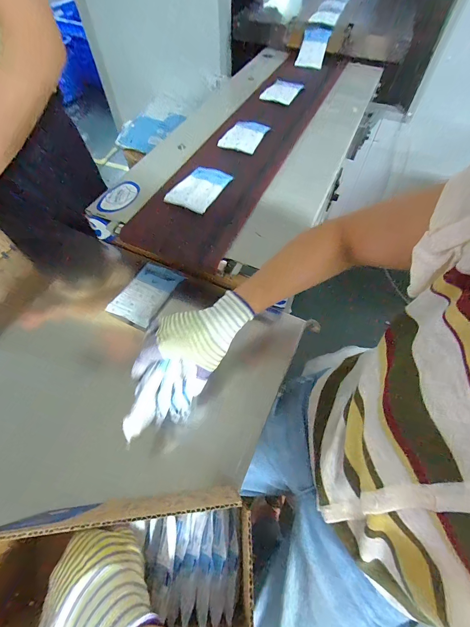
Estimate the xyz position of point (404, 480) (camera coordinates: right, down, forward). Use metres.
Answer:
(0.164, 0.161, 0.276)

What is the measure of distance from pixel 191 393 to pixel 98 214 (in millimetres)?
398

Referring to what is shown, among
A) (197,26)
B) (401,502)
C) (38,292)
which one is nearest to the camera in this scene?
(401,502)

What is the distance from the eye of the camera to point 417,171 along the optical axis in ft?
4.025

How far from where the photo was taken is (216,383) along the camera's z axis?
556 mm

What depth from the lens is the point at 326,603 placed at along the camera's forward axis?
1.345ft

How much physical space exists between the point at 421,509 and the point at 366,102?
148.3 centimetres

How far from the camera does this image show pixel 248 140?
26.56 inches

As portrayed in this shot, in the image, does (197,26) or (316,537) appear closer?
(316,537)

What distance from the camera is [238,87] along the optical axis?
116.7cm

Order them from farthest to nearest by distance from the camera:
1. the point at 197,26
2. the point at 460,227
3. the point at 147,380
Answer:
the point at 197,26, the point at 147,380, the point at 460,227

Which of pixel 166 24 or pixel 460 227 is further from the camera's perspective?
pixel 166 24

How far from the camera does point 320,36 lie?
93.6cm

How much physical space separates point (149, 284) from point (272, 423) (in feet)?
1.159

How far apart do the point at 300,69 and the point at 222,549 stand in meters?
1.296

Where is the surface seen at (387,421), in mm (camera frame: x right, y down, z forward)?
(159, 112, 297)

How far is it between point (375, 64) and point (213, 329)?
1224 mm

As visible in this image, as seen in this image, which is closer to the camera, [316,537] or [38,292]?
[316,537]

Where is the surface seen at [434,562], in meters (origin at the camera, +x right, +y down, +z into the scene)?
(0.182, 0.227, 0.260)

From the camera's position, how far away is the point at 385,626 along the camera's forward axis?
1.257 ft

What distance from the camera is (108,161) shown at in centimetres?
203.8

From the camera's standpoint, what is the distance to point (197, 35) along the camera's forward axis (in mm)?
1093

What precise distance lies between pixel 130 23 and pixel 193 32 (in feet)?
0.887
